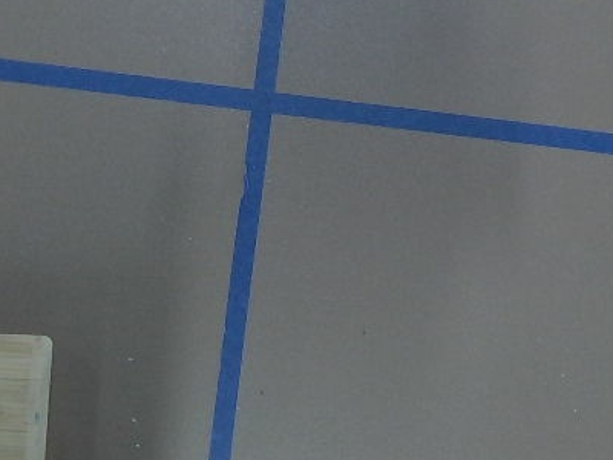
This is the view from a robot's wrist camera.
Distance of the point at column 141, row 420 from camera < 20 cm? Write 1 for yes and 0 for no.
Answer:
0
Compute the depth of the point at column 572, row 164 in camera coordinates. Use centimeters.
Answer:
Roughly 35.6 cm.
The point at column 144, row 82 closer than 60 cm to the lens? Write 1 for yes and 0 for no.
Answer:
1
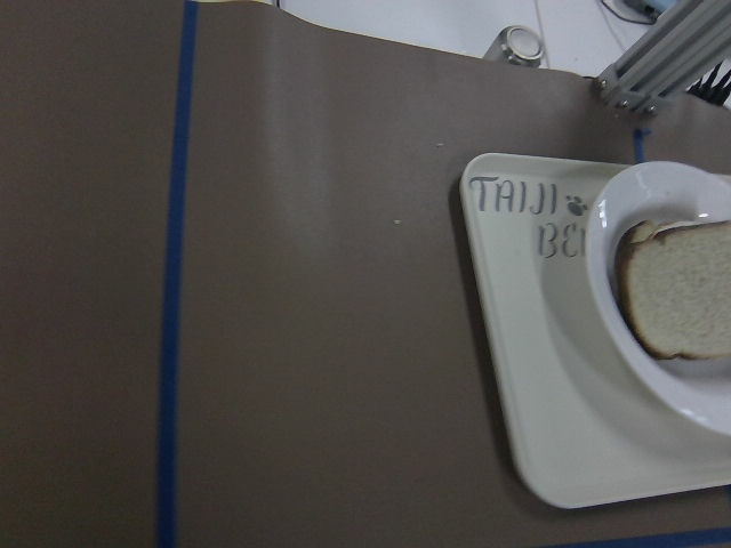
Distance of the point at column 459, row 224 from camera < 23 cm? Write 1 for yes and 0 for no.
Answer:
0
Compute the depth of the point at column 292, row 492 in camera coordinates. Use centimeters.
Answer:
Roughly 31.4 cm.
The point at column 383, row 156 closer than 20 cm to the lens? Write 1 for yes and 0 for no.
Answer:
0
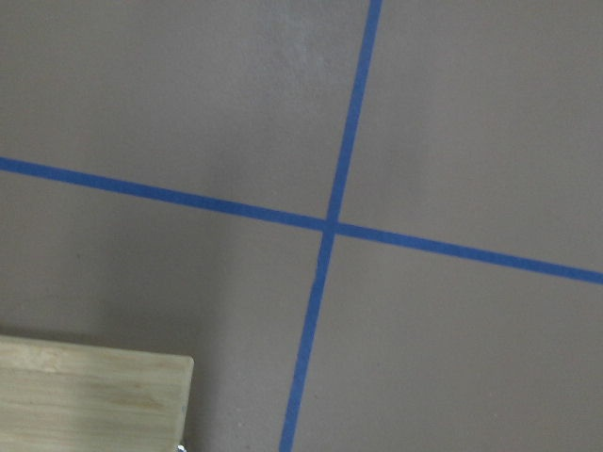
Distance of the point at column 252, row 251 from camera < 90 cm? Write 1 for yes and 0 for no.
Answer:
1
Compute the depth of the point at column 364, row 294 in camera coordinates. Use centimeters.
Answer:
Roughly 36.1 cm.
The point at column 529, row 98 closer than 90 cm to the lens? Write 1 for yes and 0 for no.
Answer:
1
